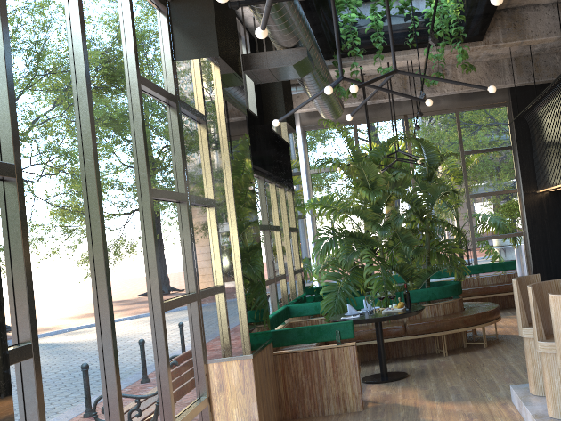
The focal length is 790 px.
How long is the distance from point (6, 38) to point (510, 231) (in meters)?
11.9

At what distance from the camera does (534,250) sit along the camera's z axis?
46.0ft

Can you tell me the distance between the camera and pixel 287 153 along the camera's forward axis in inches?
420

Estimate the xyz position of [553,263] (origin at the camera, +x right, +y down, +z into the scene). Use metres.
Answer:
(4.96, 0.97, 13.96)

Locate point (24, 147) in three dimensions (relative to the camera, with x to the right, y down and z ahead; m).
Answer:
(-1.23, -0.31, 4.04)

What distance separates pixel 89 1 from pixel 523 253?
10944mm

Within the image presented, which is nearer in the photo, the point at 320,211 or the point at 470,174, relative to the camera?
the point at 320,211

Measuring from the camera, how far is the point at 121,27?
18.7 ft

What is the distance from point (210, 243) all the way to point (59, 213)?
243 cm

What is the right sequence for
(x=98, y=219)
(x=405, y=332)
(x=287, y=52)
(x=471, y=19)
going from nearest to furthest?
(x=98, y=219)
(x=287, y=52)
(x=471, y=19)
(x=405, y=332)

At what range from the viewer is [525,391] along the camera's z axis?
6605 mm

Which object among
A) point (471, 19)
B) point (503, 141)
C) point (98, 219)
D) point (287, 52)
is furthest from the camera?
point (503, 141)

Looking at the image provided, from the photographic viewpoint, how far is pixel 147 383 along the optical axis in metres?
5.39

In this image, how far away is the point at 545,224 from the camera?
14.0 metres

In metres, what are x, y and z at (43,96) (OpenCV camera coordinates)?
(-1.22, -0.60, 4.31)

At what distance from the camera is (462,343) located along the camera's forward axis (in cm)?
1040

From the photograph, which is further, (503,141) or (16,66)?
(503,141)

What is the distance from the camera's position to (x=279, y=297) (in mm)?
10625

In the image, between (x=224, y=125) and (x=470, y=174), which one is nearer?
(x=224, y=125)

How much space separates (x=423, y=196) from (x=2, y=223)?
796 cm

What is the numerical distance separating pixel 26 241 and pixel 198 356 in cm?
302

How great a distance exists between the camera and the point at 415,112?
1452 cm

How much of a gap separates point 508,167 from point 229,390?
366 inches
